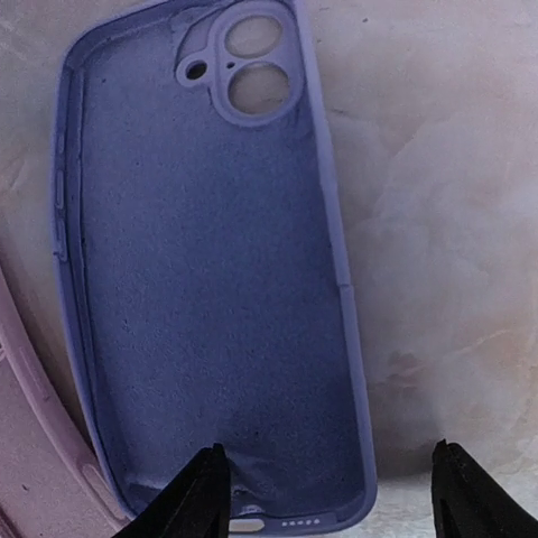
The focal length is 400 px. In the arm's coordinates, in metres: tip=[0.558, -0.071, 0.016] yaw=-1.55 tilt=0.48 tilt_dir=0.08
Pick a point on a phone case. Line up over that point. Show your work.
Phone case: at (210, 311)
Spot straight below the gripper: (329, 463)
Error right in the image ≈ -0.030 m
Error up in the image ≈ 0.041 m
Image right, in the arm's axes = (cos(yaw), sin(yaw)) = (cos(-1.55), sin(-1.55)) = (0.021, -1.000)
Image up, in the arm's axes = (-sin(yaw), cos(yaw)) = (1.000, 0.021)
Move = error right × image right + error up × image up = -0.030 × (0.021, -1.000) + 0.041 × (1.000, 0.021) = (0.040, 0.031) m
Goal = tip + move = (0.558, -0.071) + (0.040, 0.031) = (0.598, -0.040) m
Distance to move = √(0.040² + 0.031²) = 0.051 m
Lined up to begin with (within 0.02 m)? 0.051 ≥ 0.02, so no
